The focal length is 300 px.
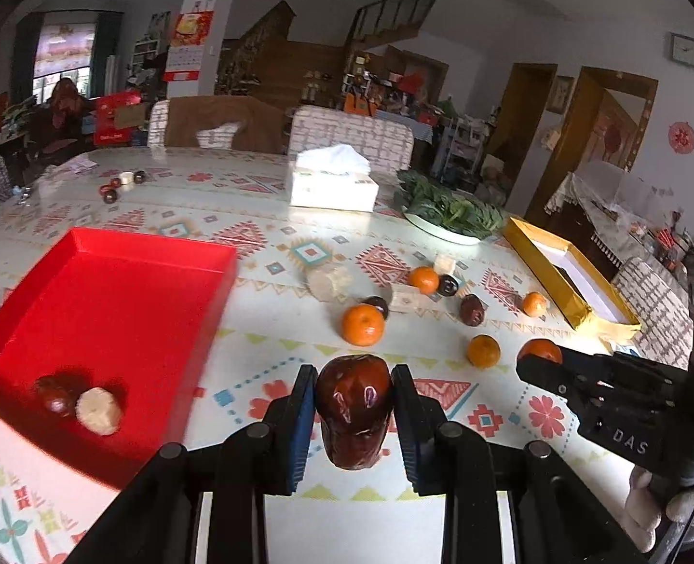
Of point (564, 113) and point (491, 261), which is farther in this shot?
point (564, 113)

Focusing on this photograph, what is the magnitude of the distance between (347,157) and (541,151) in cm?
296.2

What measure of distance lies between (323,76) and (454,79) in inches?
85.01

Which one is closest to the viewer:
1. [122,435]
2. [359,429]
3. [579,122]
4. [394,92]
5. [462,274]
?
[359,429]

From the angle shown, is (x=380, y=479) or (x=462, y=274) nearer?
(x=380, y=479)

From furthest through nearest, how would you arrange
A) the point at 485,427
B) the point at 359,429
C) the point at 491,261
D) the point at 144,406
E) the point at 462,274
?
the point at 491,261
the point at 462,274
the point at 485,427
the point at 144,406
the point at 359,429

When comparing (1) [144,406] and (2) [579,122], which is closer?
(1) [144,406]

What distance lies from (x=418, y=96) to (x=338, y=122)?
2.495 meters

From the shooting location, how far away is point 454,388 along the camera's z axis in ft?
0.783

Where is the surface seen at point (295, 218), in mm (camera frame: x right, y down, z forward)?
(-75, -94, 426)

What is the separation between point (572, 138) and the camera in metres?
1.963

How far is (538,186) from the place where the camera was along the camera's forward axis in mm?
2409

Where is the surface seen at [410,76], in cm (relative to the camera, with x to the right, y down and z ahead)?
(66.0, -221.0, 257.8)

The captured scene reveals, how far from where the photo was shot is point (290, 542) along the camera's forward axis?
12.0 cm

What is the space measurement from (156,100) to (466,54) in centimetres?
435.1

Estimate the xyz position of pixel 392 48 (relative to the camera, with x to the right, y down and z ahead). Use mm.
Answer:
(668, -3598, 3485)

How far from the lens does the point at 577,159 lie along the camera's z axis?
2.027 metres

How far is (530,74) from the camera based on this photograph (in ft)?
8.232

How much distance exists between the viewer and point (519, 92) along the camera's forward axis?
2769 millimetres

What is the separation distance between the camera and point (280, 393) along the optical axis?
0.203m

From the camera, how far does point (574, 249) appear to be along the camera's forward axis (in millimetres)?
591

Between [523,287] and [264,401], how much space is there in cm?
42.5

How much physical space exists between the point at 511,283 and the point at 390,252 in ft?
0.680
